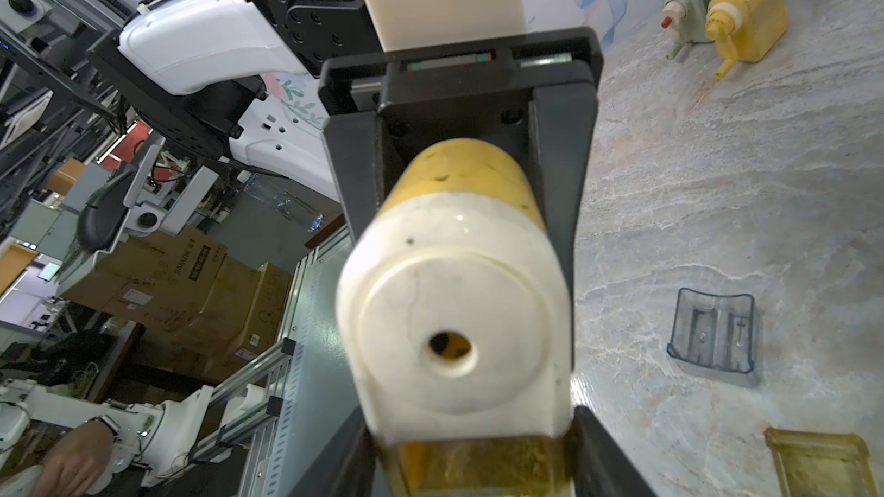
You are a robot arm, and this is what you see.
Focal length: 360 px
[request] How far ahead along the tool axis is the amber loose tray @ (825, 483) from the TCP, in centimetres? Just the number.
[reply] 7.9
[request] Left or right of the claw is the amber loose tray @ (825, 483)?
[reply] right
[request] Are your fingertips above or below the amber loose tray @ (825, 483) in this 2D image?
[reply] above
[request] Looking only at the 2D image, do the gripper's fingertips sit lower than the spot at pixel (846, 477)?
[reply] no
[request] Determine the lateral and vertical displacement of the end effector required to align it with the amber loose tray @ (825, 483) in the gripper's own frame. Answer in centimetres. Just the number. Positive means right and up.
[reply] 22.4, -16.1
